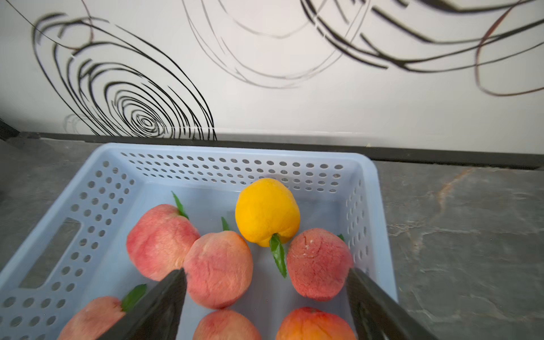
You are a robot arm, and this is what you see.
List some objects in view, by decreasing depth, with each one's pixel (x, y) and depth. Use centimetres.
- light blue plastic basket: [337, 193]; 23.4 cm
- red peach: [159, 244]; 19.1 cm
- yellow fruit: [265, 208]; 18.9 cm
- red peach: [97, 317]; 17.7 cm
- red peach: [218, 267]; 16.9 cm
- red peach: [319, 262]; 16.3 cm

